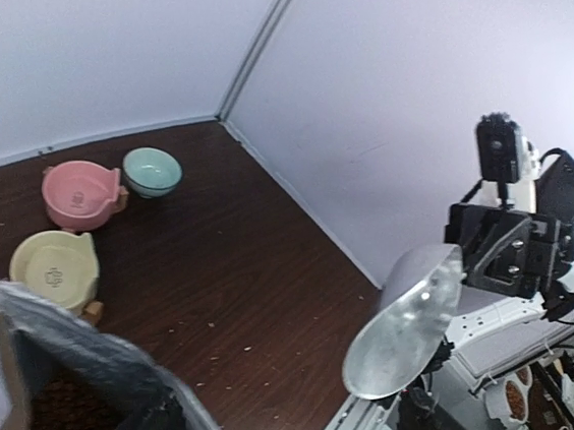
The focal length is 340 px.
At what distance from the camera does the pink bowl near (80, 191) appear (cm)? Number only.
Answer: 51.2
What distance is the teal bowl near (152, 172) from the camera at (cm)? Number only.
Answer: 61.9
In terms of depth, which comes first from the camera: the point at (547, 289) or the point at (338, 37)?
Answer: point at (547, 289)
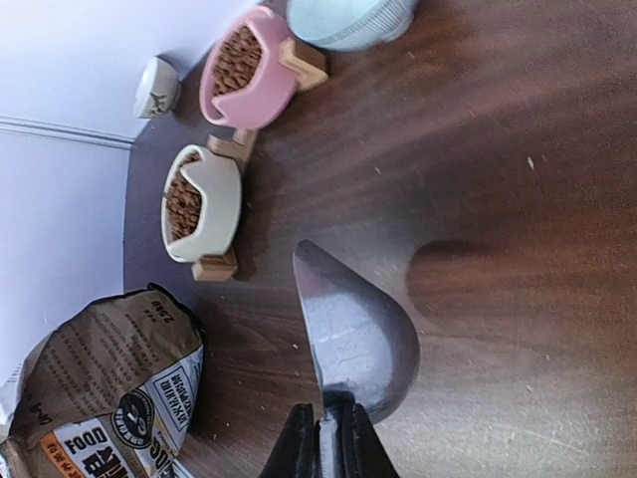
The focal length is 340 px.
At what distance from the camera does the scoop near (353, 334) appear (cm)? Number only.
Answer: 10.0
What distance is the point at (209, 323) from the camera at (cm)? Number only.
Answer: 39.2
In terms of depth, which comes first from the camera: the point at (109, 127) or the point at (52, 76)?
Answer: point at (52, 76)
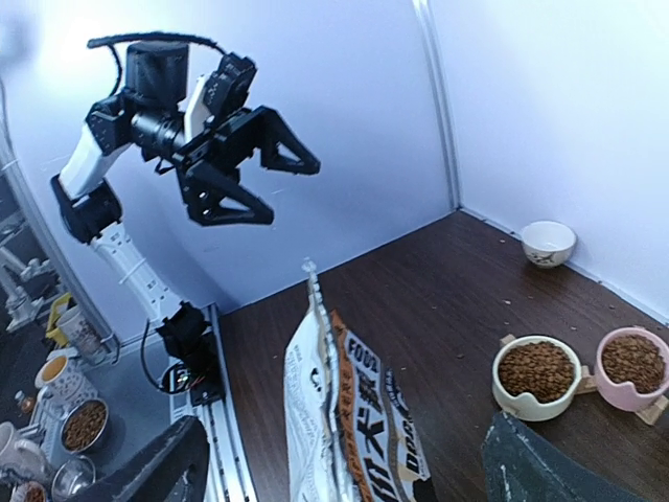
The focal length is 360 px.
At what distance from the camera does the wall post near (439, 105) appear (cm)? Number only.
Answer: 85.8
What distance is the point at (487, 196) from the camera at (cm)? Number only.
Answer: 86.3
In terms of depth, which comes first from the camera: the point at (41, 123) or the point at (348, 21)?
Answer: point at (41, 123)
